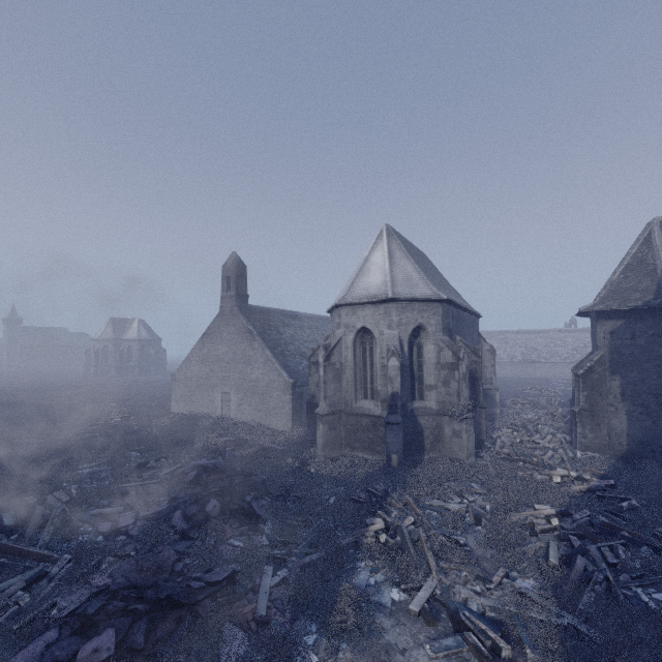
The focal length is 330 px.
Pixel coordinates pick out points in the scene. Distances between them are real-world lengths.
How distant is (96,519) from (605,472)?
18761mm

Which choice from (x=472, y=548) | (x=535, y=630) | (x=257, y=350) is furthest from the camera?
(x=257, y=350)

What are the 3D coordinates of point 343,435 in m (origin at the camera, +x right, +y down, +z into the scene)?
(0.62, 5.05, 15.91)

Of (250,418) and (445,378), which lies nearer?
(445,378)

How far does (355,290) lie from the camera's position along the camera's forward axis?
54.3ft

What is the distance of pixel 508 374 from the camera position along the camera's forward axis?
62.3 m

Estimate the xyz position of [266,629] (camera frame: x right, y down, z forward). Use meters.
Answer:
(-1.17, 5.38, 5.97)

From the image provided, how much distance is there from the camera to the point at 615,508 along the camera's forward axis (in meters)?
10.5

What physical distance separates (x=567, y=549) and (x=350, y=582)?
5.59 metres

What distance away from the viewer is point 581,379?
16578 millimetres

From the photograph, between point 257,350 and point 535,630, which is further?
point 257,350

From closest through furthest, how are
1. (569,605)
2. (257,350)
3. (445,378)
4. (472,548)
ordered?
(569,605), (472,548), (445,378), (257,350)

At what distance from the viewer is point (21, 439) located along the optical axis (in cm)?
1895

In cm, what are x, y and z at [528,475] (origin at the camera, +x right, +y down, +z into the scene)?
(766, 561, 1288)

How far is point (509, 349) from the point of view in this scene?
6438 centimetres

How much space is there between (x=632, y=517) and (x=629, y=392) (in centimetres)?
784

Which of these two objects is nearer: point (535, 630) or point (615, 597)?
point (535, 630)

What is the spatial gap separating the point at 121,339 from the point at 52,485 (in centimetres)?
6325

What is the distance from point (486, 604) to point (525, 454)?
400 inches

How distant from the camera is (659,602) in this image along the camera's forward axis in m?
6.71

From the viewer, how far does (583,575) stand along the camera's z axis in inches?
286

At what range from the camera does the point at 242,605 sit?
6.61 m

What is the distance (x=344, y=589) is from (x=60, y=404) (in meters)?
37.5
